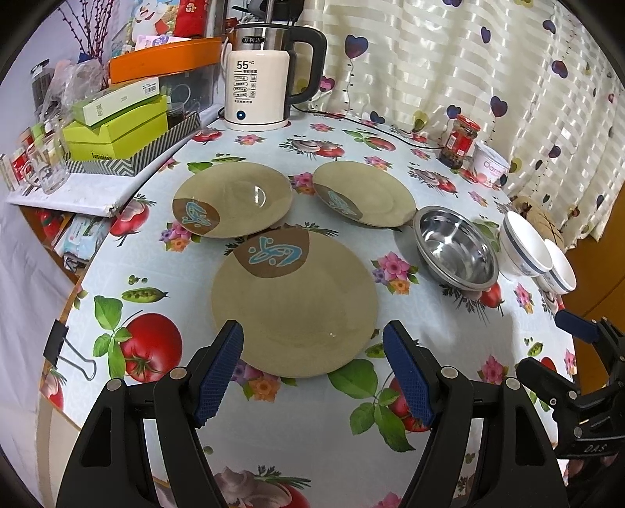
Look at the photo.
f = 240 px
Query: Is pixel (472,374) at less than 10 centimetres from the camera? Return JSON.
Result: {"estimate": false}
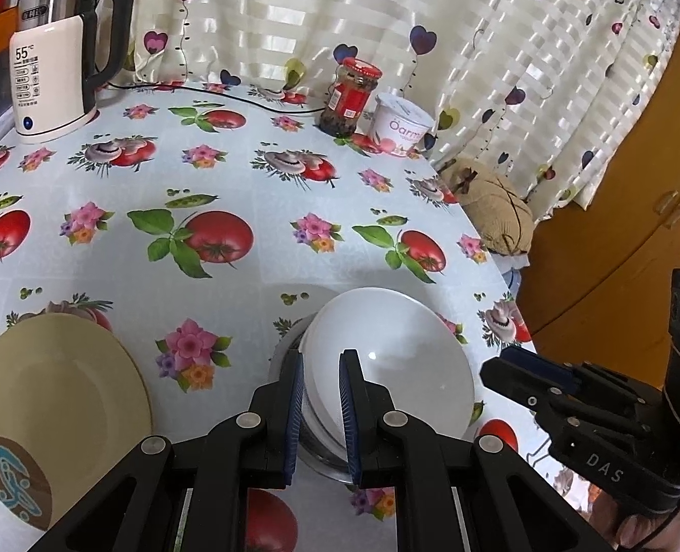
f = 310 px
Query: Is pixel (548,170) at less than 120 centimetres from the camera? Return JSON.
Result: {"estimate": true}
